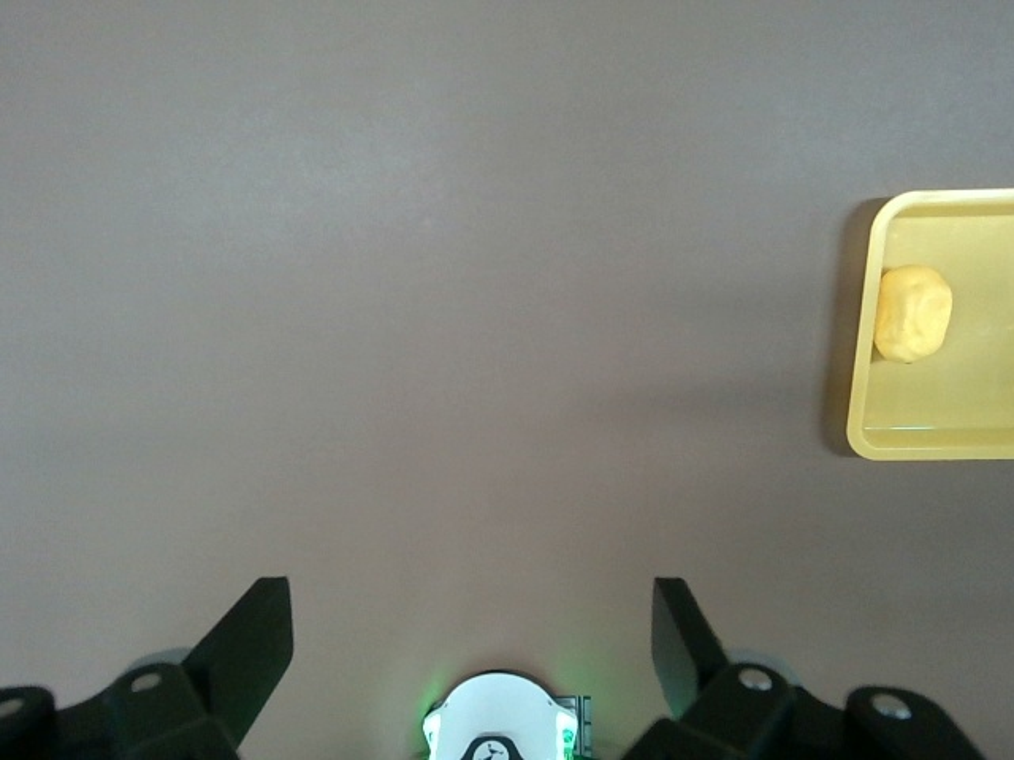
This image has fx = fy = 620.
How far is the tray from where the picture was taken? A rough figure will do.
630 millimetres
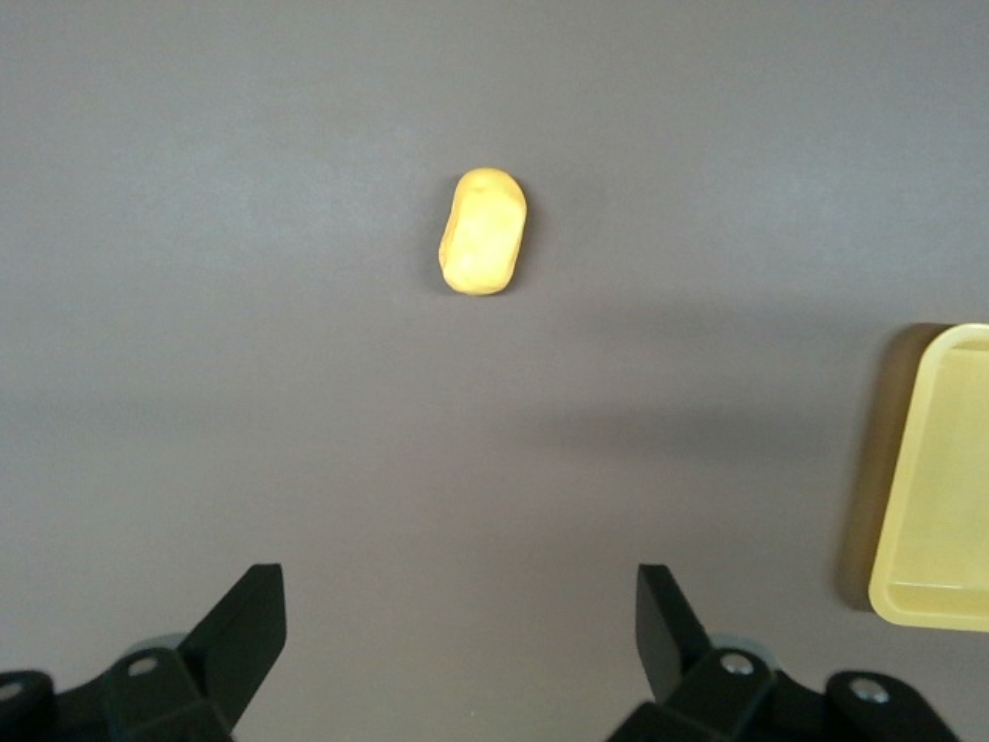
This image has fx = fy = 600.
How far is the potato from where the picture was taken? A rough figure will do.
419 millimetres
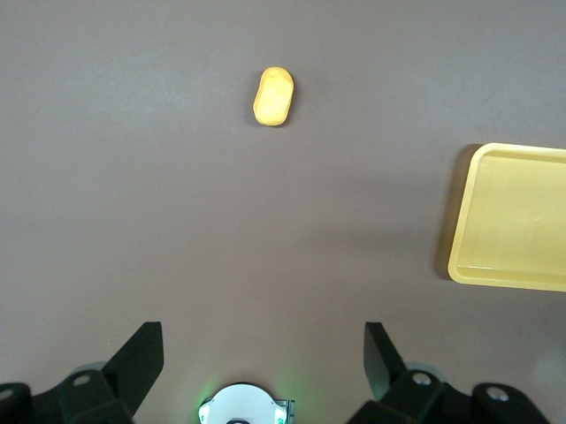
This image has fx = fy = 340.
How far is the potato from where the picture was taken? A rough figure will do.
537 millimetres
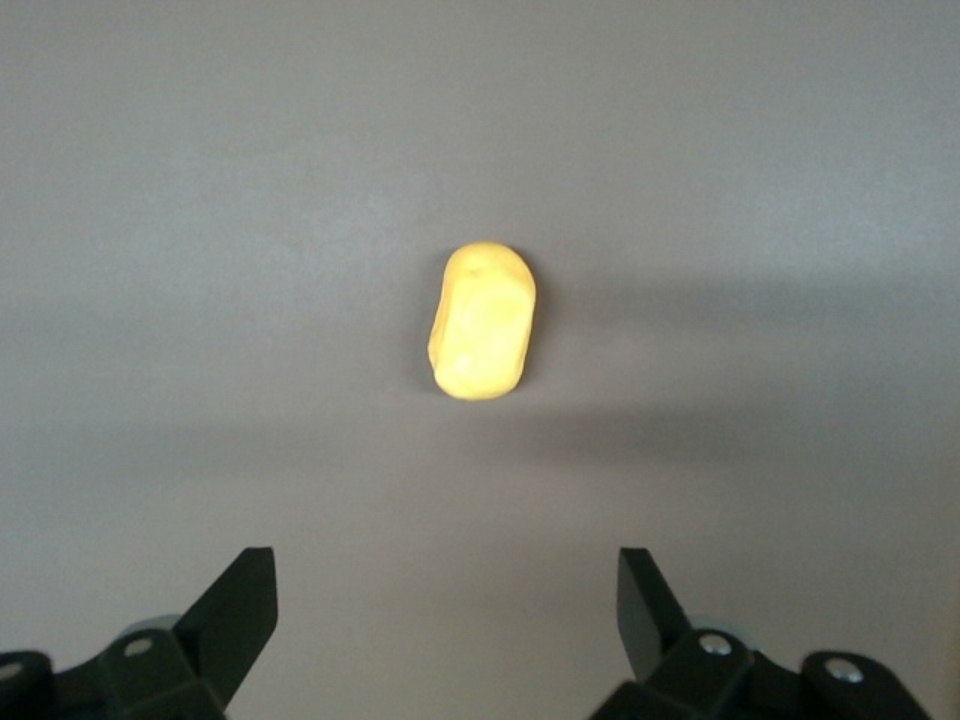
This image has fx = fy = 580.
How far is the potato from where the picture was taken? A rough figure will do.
314 millimetres
